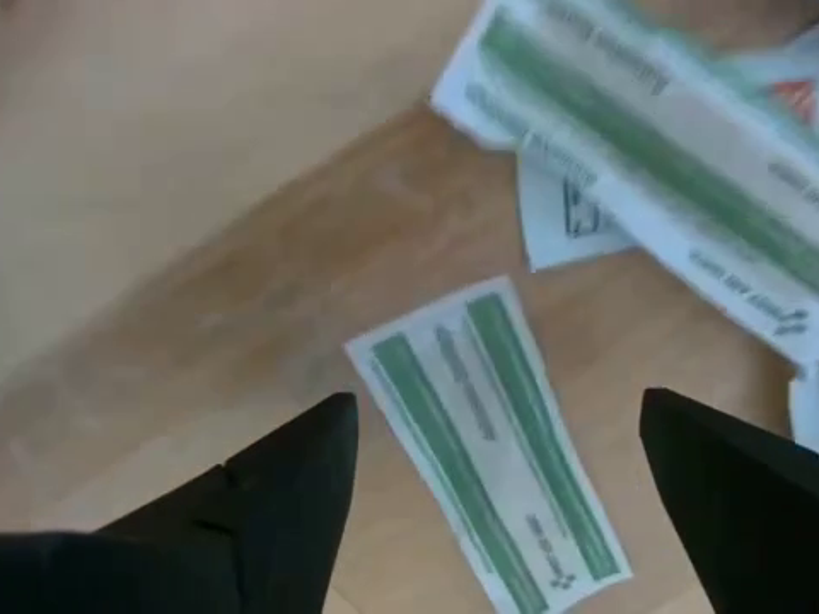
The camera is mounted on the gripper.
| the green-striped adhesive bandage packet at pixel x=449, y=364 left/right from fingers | left 0.9 centimeters |
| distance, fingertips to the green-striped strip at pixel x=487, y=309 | 2.1 centimeters |
